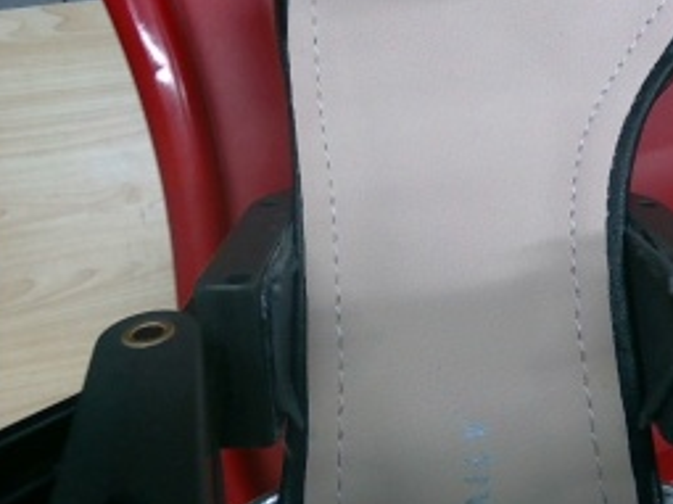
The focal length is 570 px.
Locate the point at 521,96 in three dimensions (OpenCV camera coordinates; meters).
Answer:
(0.026, -0.022, 0.079)

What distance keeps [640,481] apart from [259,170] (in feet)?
0.292

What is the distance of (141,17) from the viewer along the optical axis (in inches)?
4.51

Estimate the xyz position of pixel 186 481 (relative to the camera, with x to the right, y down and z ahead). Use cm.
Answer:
(-1.3, 2.1, 5.4)

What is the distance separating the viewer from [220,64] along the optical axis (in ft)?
0.399

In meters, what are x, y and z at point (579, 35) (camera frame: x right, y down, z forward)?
(0.034, -0.031, 0.077)

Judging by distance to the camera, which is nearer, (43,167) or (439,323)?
(439,323)

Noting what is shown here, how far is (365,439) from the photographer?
0.278 ft

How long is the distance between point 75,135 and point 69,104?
2.9cm

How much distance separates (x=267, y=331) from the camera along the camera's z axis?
0.077 metres

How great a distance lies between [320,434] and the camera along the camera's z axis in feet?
0.283

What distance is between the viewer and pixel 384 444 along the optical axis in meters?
0.084

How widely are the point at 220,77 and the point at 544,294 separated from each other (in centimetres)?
8.1

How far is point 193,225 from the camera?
0.124 meters

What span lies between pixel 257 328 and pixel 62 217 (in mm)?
483

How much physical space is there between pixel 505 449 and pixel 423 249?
0.102ft

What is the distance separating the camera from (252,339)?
76 millimetres

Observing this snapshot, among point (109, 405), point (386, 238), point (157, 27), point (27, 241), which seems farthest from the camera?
point (27, 241)

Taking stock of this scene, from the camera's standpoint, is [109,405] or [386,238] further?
[386,238]

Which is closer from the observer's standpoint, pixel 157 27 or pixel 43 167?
pixel 157 27

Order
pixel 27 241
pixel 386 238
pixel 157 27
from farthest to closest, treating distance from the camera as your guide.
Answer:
pixel 27 241 > pixel 157 27 > pixel 386 238

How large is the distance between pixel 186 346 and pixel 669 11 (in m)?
0.079

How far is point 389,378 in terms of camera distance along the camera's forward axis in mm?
84
